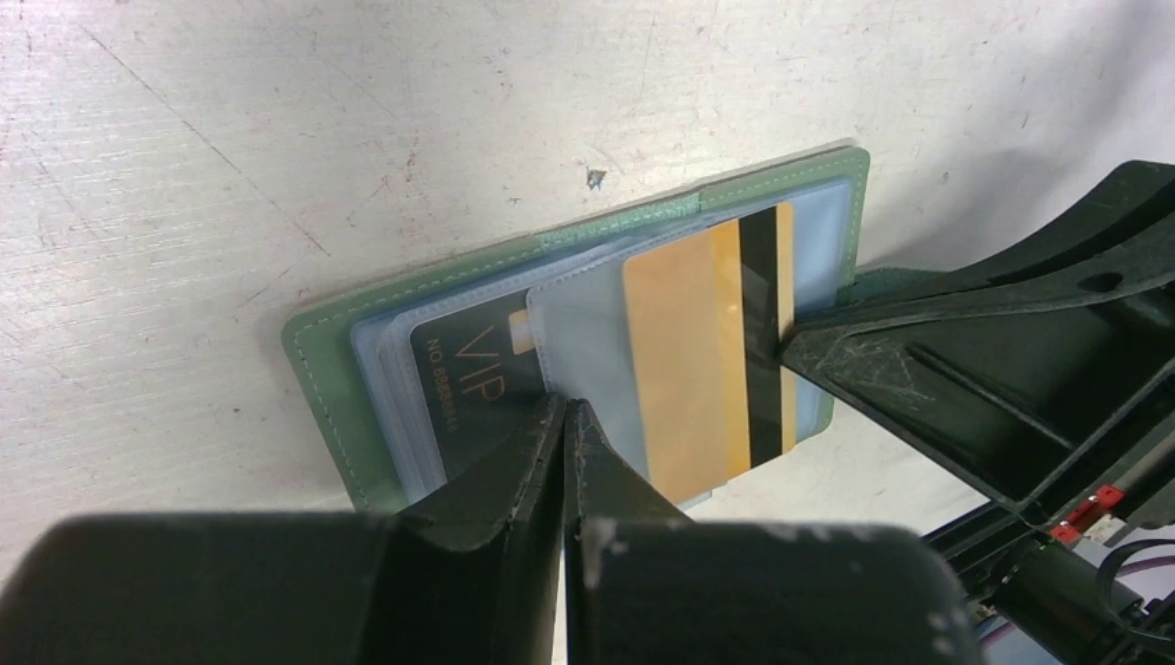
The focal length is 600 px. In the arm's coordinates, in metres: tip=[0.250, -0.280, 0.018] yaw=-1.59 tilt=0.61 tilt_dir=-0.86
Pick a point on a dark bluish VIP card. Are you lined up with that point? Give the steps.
Dark bluish VIP card: pixel (475, 356)
Going straight down, the gripper lands at: (543, 383)
Error right in the picture ≈ -0.018 m
Error up in the picture ≈ 0.017 m
Picture right, in the arm's axes = (cos(yaw), sin(yaw)) = (cos(-1.59), sin(-1.59)) = (-0.019, -1.000)
Picture up, in the arm's axes = (-sin(yaw), cos(yaw)) = (1.000, -0.019)
Move = error right * picture right + error up * picture up = -0.018 * (-0.019, -1.000) + 0.017 * (1.000, -0.019) = (0.017, 0.018) m
New position = tip + move = (0.250, -0.280) + (0.017, 0.018) = (0.267, -0.262) m
Length of the move = sqrt(0.017^2 + 0.018^2) = 0.025 m
Lined up (within 0.02 m)? 0.025 >= 0.02, so no
